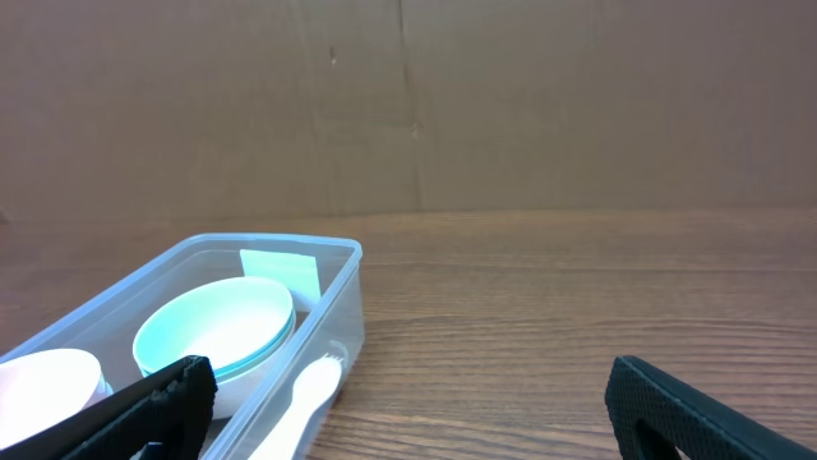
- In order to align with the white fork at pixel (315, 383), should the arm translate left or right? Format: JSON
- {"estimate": "left"}
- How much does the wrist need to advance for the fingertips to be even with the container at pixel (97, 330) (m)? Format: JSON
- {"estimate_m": 0.174}
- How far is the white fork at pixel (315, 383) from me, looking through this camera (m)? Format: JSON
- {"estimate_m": 0.325}
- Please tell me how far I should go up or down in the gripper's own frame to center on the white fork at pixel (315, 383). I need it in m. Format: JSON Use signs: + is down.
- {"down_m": 0.175}
